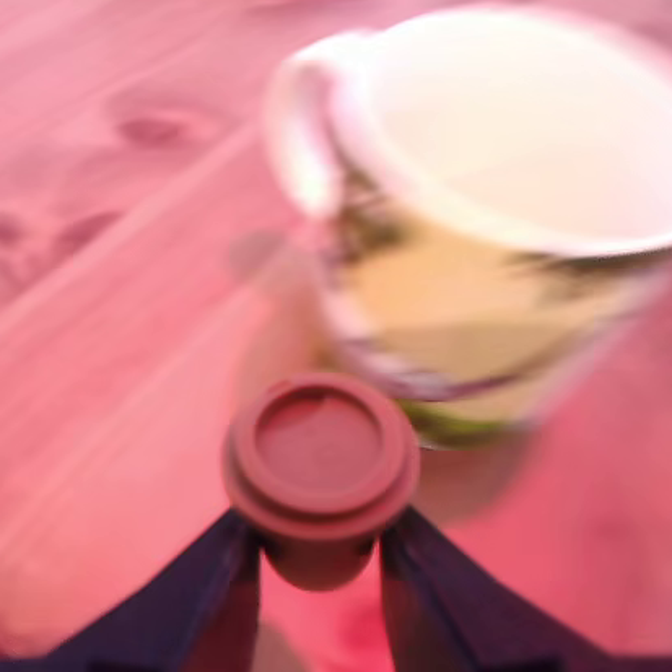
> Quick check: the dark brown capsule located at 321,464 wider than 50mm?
No
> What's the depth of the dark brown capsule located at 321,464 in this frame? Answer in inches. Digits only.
3.9
